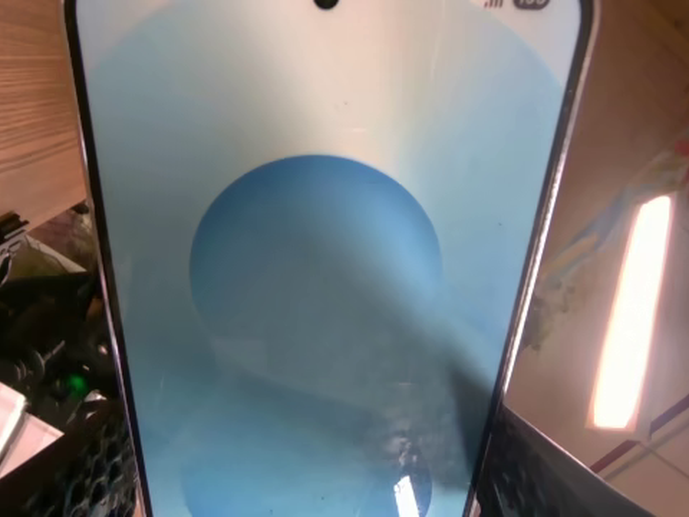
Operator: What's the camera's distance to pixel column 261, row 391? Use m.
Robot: 0.083 m
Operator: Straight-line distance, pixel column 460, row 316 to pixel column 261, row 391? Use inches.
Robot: 1.5 in
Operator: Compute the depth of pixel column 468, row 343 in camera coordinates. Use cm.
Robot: 8.1 cm
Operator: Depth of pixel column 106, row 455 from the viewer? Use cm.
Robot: 7.5 cm
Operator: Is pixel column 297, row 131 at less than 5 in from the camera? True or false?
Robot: true
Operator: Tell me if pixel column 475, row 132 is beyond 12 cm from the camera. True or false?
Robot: false
